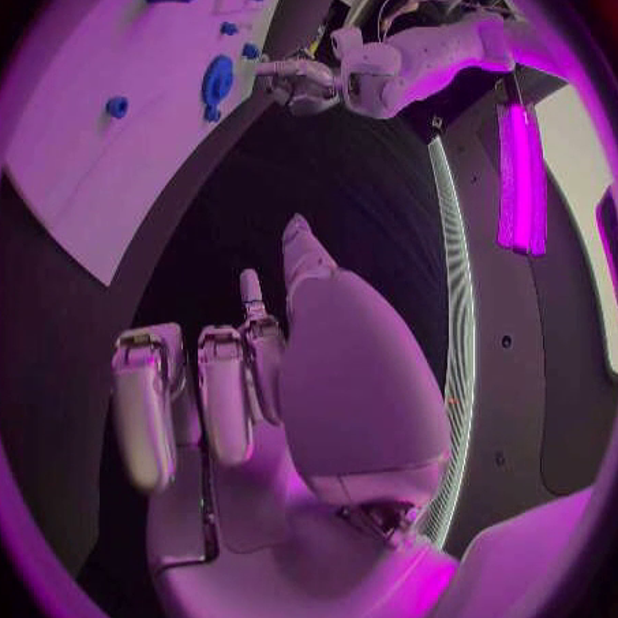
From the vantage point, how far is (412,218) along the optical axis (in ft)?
4.18

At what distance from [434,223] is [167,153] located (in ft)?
6.63

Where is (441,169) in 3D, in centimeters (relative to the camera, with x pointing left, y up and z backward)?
(-174.9, 145.1, -180.0)

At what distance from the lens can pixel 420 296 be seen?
1.15 meters

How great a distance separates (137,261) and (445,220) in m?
2.37

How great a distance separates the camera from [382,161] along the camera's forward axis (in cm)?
123.4

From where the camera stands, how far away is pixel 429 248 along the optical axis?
4.356ft

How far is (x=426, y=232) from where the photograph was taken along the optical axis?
1361 mm

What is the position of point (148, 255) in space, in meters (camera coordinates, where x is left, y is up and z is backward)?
(0.260, 0.070, -0.225)

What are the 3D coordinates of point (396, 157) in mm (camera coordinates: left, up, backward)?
(-820, 1121, -1388)

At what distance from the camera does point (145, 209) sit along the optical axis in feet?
0.55

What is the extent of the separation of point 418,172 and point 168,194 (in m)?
2.21

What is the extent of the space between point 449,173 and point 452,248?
37.33 inches

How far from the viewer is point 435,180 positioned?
1.84 meters

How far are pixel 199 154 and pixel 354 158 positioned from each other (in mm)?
1107

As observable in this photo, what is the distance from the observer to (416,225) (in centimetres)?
128.6

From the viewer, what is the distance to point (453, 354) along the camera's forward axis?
4.085ft
